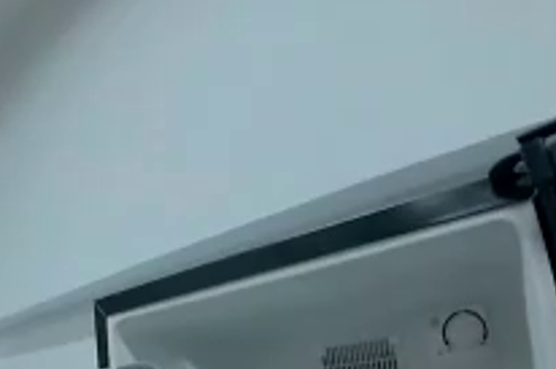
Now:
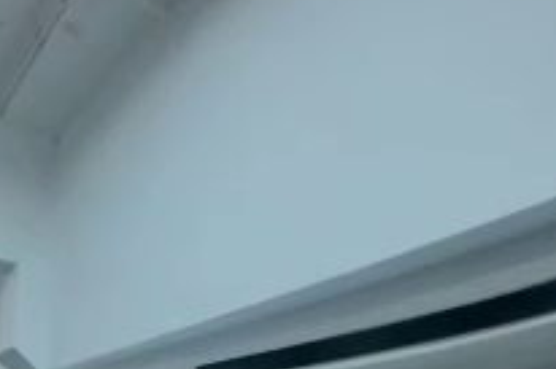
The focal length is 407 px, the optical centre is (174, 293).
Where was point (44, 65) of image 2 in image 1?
out of view
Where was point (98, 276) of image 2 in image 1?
[19, 228]
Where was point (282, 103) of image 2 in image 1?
[206, 48]
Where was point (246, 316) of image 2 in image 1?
[167, 264]
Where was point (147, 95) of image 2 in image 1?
[71, 40]
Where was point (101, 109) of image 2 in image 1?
[24, 55]
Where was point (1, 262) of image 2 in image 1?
out of view
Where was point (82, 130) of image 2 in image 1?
[4, 78]
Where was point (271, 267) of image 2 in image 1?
[191, 214]
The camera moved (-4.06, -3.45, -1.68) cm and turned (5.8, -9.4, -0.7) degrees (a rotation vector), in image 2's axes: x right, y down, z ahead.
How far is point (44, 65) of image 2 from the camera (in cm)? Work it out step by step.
Match in image 1: out of view, so can't triangulate
Estimated depth ≈ 221.9 cm
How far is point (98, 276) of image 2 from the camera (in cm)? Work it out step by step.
Match in image 1: (19, 228)
Lens distortion: too large to triangulate
Estimated depth ≈ 191.1 cm
